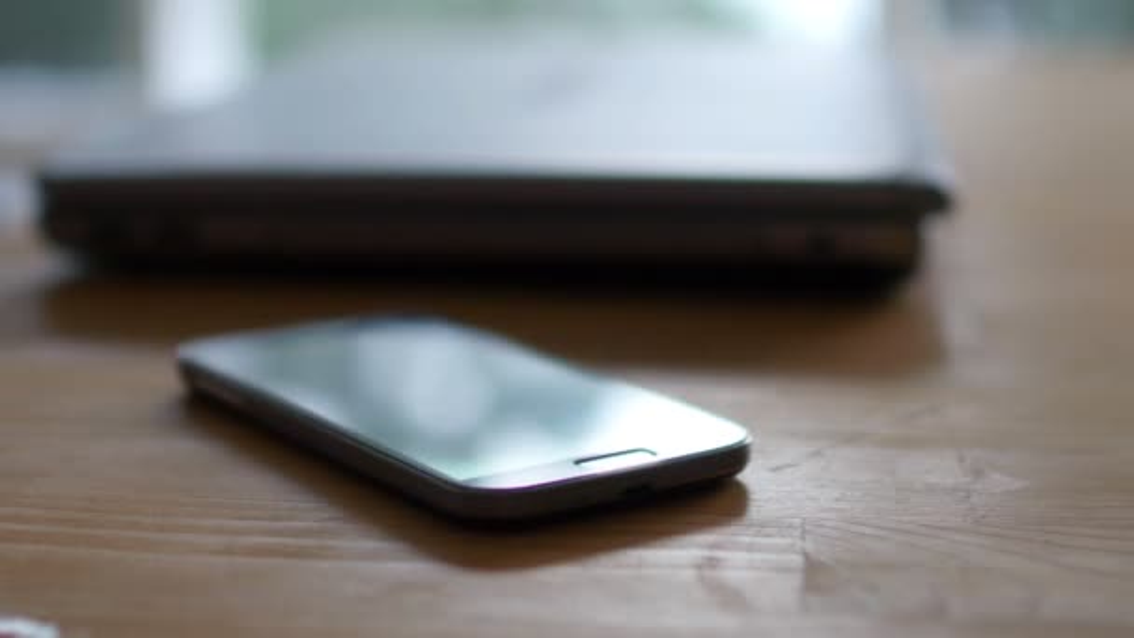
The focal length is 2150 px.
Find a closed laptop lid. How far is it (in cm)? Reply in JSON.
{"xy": [547, 116], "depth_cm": 79.6}
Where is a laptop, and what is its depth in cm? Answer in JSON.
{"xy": [517, 165], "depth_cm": 71.4}
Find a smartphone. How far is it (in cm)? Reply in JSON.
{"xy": [463, 416], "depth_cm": 56.0}
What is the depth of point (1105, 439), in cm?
58.1
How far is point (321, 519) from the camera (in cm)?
52.5
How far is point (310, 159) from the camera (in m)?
0.730
